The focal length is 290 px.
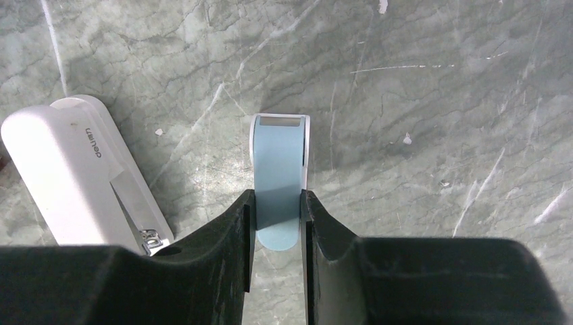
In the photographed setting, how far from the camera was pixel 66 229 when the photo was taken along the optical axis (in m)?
0.14

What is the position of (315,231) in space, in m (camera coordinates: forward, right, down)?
(0.091, 0.007, 0.022)

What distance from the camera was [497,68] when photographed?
137 mm

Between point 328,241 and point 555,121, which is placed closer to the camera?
point 328,241

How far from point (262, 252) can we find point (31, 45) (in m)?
0.17

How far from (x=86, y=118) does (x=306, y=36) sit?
11.1 centimetres

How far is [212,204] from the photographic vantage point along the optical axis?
0.18 m

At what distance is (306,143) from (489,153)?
10.1cm

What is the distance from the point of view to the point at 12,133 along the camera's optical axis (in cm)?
12.5

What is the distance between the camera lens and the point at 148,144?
165 mm

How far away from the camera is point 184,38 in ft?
0.46

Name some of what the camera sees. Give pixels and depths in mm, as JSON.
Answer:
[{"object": "light-blue stapler", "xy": [278, 156], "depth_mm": 134}]

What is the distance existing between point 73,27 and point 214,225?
12.3 cm

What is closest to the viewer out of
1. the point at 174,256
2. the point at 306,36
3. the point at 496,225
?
the point at 174,256

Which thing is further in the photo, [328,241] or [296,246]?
[296,246]

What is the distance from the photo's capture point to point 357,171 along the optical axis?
165 mm

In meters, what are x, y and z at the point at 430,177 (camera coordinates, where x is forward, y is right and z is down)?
(0.164, 0.078, 0.009)

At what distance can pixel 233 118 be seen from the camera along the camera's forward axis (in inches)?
6.11
